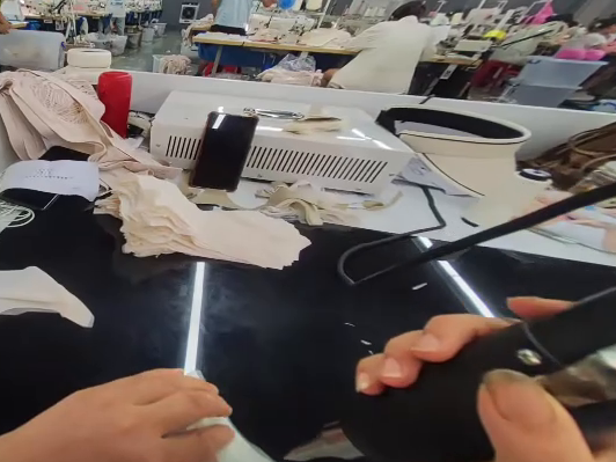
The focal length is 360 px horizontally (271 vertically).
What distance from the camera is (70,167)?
42.1 cm

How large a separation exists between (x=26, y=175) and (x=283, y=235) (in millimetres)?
358

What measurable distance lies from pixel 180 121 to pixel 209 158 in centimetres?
10.5

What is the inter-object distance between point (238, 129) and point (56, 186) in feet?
0.989

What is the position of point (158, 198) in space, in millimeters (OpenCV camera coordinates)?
(-141, -43, 359)

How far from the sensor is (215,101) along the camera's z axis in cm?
68.1

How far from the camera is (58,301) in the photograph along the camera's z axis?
281 millimetres

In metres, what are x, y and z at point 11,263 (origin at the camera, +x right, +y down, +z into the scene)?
(-0.456, 0.084, 0.473)

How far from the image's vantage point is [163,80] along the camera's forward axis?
706 mm

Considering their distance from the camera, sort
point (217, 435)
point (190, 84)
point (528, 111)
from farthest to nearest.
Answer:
point (528, 111), point (190, 84), point (217, 435)

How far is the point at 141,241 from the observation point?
371 millimetres

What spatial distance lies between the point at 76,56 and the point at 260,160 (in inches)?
17.39

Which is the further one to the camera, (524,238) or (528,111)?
(528,111)

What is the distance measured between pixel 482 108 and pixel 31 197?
2.776ft

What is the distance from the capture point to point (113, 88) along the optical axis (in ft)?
1.824

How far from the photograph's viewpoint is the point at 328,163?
2.166ft

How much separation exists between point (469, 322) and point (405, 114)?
2.282 ft

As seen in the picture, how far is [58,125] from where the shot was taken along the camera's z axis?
43.1 centimetres

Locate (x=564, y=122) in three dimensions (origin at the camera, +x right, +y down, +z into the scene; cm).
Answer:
(41.5, -27.1, 93.8)

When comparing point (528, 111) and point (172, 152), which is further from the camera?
point (528, 111)

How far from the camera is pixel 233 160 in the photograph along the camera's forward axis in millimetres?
578

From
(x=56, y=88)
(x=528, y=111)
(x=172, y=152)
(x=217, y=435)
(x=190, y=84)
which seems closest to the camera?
(x=217, y=435)

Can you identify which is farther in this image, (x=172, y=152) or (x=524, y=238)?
(x=524, y=238)
